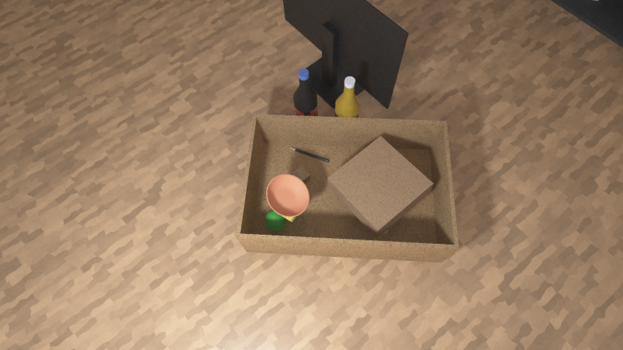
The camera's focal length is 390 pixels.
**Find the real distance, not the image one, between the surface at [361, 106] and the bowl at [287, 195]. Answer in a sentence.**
Measured in 3D, the distance from the surface at [361, 106] to the bowl at [287, 195] is 19.2 in.

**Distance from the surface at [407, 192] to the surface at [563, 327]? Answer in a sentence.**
As the crow flies, the surface at [563, 327] to the surface at [407, 192] is 22.8 in.

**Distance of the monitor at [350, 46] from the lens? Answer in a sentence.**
From the viewpoint of this photo, the monitor at [350, 46] is 48.7 in away.

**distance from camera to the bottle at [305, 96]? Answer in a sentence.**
The bottle at [305, 96] sits 47.2 in from the camera.

